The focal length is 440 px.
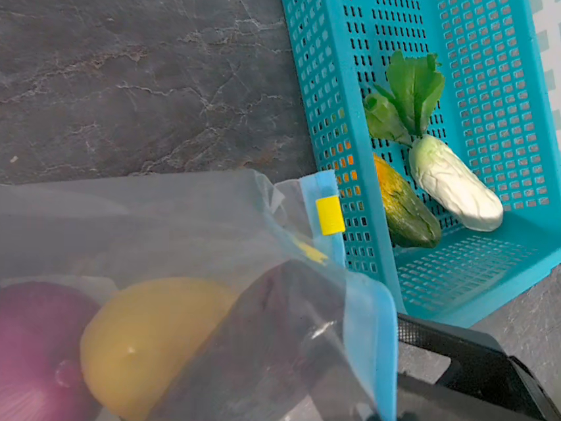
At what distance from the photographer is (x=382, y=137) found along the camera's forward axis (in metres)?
0.402

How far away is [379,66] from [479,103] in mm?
121

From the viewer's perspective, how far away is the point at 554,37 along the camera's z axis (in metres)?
0.596

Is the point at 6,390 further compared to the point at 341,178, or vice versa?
the point at 341,178

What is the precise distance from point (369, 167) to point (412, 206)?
0.110 m

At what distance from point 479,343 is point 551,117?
31.6 centimetres

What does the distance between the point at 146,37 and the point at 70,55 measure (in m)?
0.048

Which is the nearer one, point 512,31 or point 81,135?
point 81,135

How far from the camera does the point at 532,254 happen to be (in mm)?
383

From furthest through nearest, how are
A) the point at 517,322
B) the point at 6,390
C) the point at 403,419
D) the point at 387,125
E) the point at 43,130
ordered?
the point at 517,322
the point at 387,125
the point at 43,130
the point at 6,390
the point at 403,419

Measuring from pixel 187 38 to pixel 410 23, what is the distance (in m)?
0.245

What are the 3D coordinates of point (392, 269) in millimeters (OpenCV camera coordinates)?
(75, 36, 281)

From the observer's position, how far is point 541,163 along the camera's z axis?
15.98 inches

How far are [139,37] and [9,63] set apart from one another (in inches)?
2.91

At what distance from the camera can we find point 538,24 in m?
0.615

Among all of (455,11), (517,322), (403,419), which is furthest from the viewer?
(517,322)

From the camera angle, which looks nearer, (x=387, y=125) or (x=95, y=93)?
(x=95, y=93)

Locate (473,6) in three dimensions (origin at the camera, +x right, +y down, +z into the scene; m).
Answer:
(0.207, -0.207, 0.433)

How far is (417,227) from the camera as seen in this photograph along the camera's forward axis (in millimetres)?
372

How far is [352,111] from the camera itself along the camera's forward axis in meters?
0.278

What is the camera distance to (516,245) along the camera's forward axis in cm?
41.0

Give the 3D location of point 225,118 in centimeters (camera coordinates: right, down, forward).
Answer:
(-3.7, -6.7, 35.3)

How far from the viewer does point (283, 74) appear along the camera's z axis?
380 millimetres
